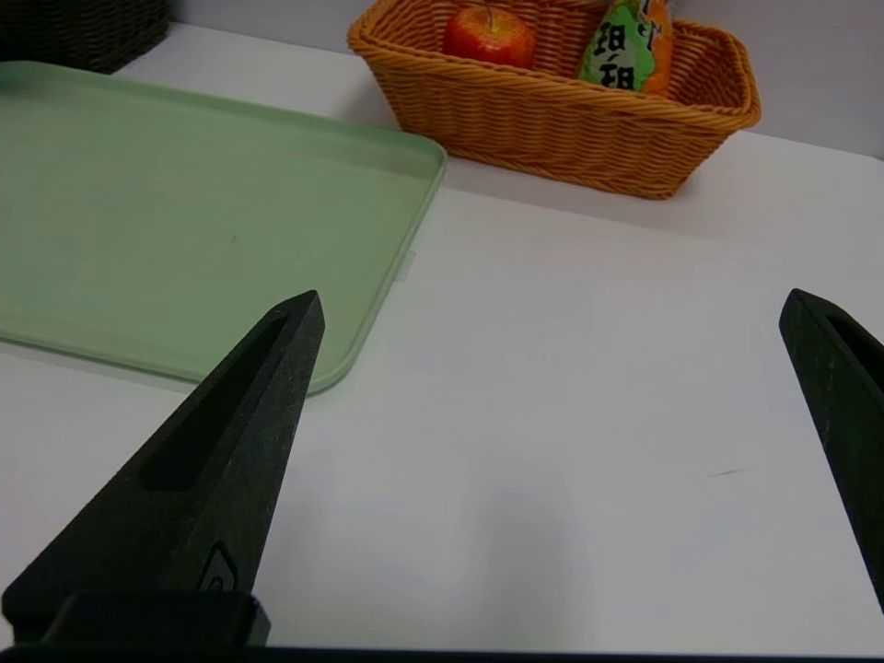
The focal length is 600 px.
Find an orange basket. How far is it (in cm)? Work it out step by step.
Pixel: (528, 121)
Endpoints: (350, 44), (746, 126)
Size in the image = √((746 - 350)² + (126 - 44)²) = 404 px
True size ≈ 26.9 cm
Depth = focal length × true size / size in the image = 600 × 26.9 / 404 = 40.0 cm
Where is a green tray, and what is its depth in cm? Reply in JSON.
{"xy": [131, 210], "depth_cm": 37.6}
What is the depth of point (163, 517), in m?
0.073
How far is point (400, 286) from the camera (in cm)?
36.1
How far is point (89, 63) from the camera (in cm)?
49.0
